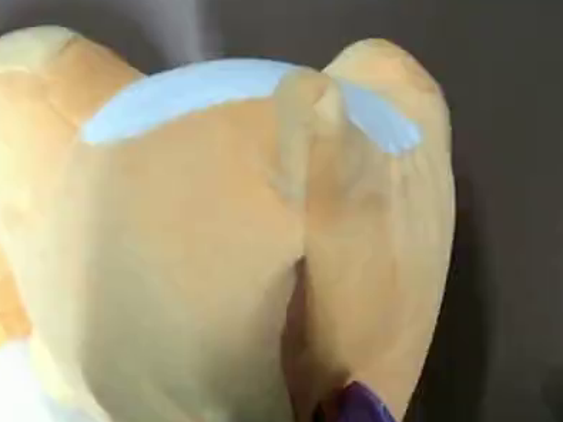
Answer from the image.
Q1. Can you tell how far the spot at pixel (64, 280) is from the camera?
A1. Approximately 13.2 cm.

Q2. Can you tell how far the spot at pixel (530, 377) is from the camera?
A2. Approximately 31.1 cm.

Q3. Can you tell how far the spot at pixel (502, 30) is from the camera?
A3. Approximately 25.6 cm.

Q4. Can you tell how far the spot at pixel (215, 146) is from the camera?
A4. Approximately 12.6 cm.

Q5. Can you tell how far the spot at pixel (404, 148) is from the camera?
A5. Approximately 14.4 cm.

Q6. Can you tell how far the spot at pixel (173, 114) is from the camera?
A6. Approximately 12.9 cm.

